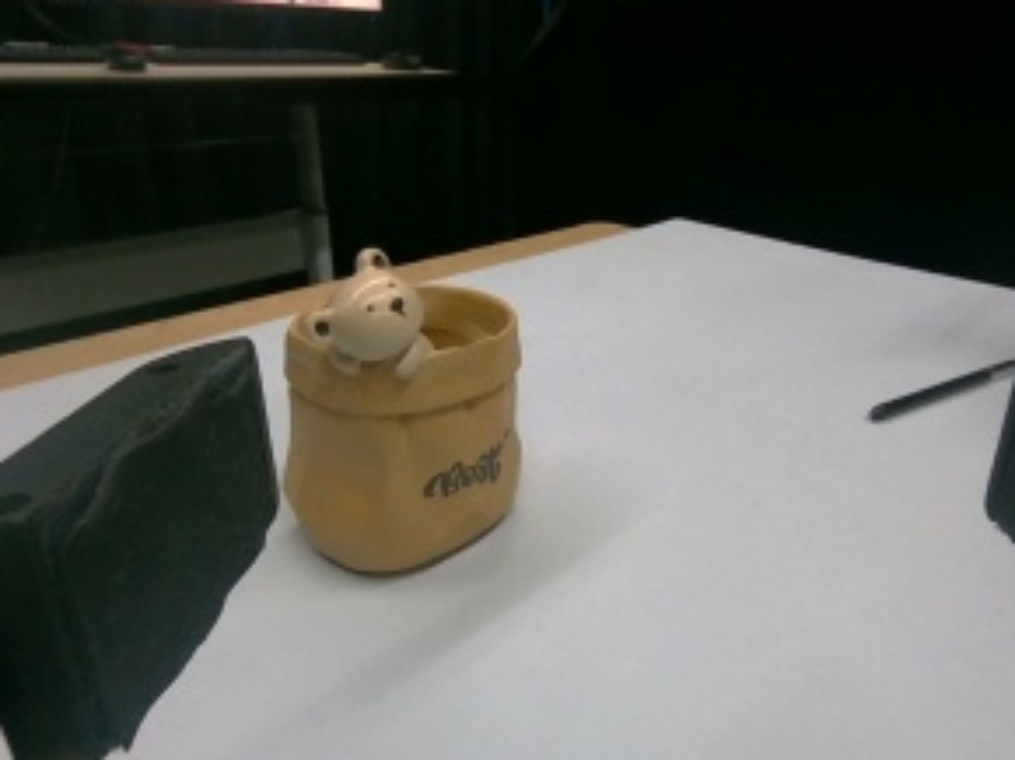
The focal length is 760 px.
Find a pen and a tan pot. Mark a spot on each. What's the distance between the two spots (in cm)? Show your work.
Pen: pixel (988, 372), depth ~ 43.7 cm
Tan pot: pixel (404, 443), depth ~ 23.8 cm
Difference in the image plane ~ 29.3 cm
Depth difference = 43.7 - 23.8 = 19.9 cm
Straight-line distance = sqrt(difference in the image plane**2 + depth difference**2) = sqrt(29.3**2 + 19.9**2) = 35.4 cm
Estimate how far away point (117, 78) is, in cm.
106.9
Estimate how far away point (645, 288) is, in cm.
57.1
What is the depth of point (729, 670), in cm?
22.6
